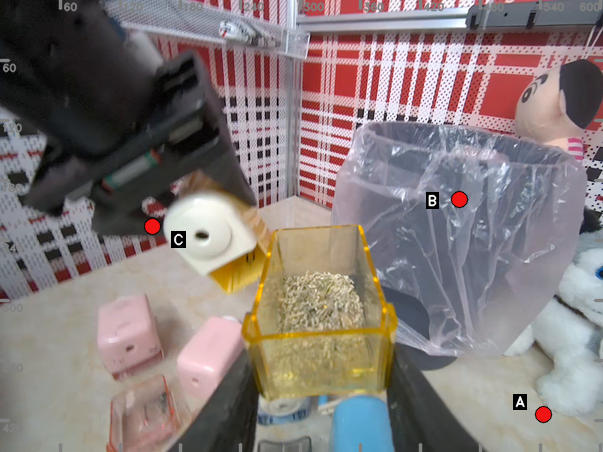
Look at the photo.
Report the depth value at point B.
About 212 millimeters.
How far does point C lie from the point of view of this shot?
About 171 millimeters.
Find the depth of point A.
About 308 millimeters.
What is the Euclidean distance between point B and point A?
About 320 millimeters.
